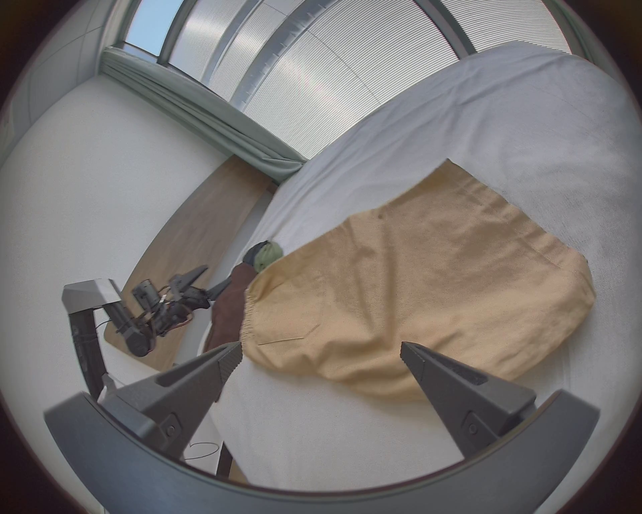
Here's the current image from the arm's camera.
### Distance to the spot at pixel (322, 213) exceeds distance to the spot at pixel (342, 314) by how much? In m, please.
0.237

### Tell me the distance from the viewpoint to the spot at pixel (243, 195). In m, please.
1.168

### What's the range from the camera to the spot at pixel (319, 342)? In m, please.
0.184

### Between the spot at pixel (428, 318) and the spot at pixel (238, 225), what's closest to the camera?
spot at pixel (428, 318)

### Need depth of the spot at pixel (167, 248) from the camera. In m, please.
0.761

